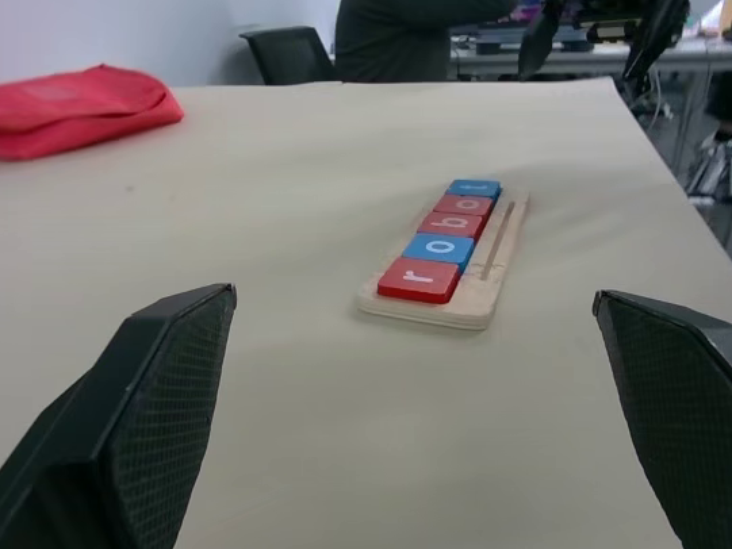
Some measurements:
Q1. Estimate the distance between the camera and pixel (483, 292).
A1. 21.4 cm.

Q2. Give me the range from the camera to pixel (700, 354).
A2. 6.9 cm.

Q3. What depth does the camera see pixel (639, 338) at?
A3. 8.5 cm.

Q4. From where the camera is, is pixel (617, 304) the more distant one compared to pixel (458, 187)?
A4. No.

